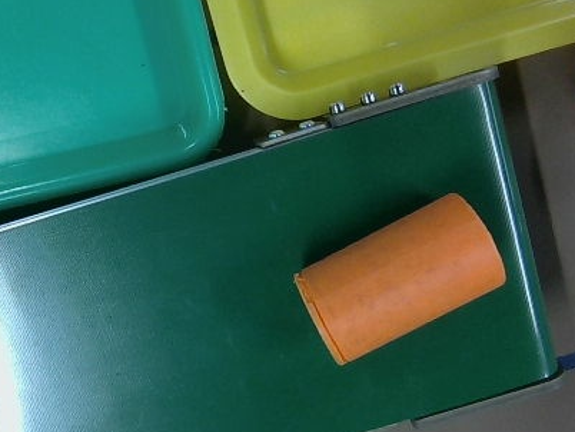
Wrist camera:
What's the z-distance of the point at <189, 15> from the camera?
32.9 centimetres
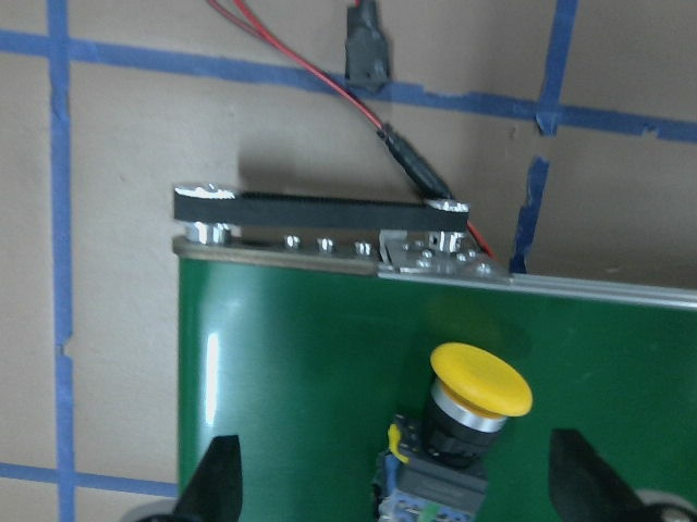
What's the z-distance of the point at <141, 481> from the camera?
30.3 centimetres
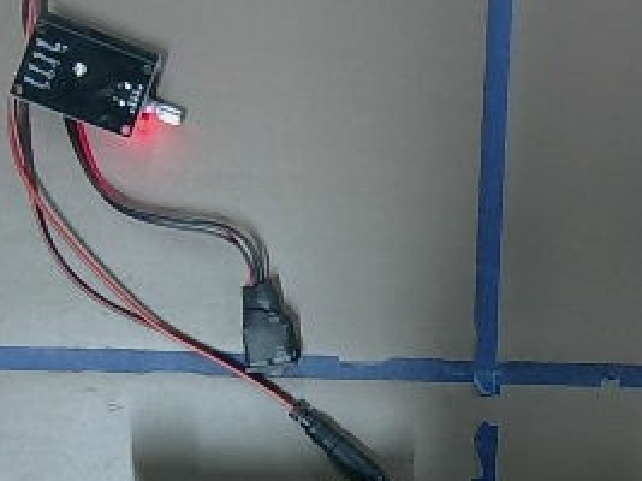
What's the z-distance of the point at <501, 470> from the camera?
47.3 centimetres
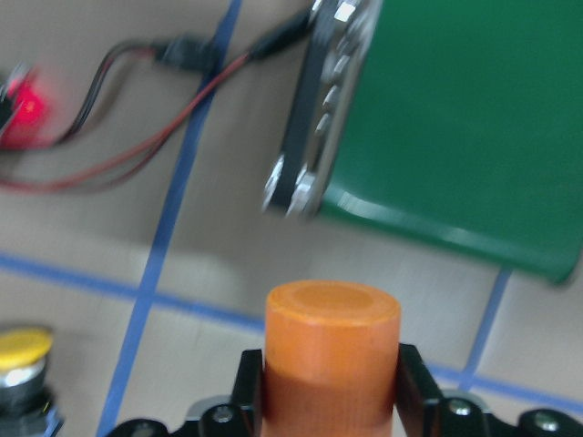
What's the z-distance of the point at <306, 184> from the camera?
22.7 centimetres
